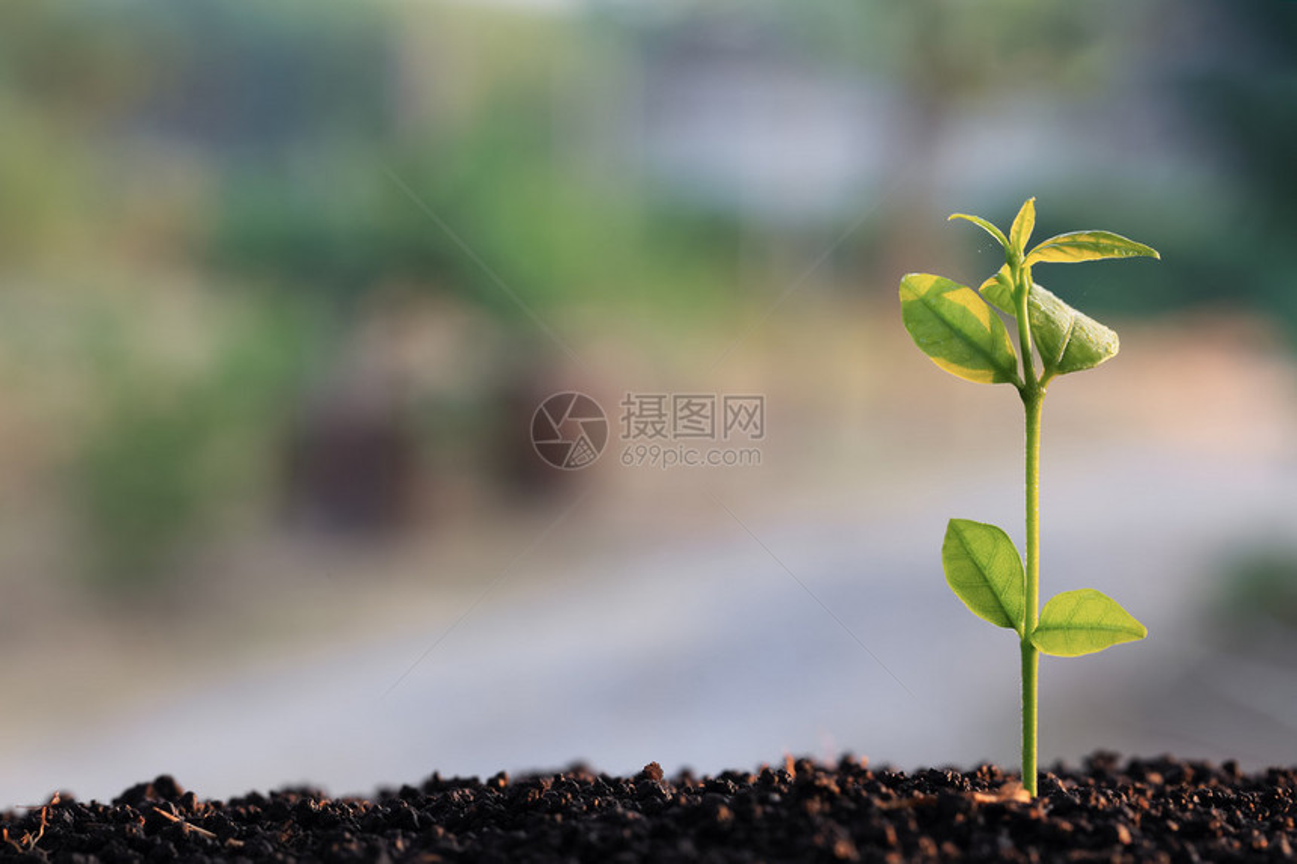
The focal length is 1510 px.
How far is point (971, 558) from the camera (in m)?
0.309
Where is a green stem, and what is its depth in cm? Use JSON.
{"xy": [1032, 459], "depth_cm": 30.2}
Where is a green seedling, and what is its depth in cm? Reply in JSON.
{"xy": [996, 361], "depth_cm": 30.4}
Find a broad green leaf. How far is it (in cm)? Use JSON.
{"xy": [1088, 248], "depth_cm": 30.2}
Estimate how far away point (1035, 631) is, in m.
0.306
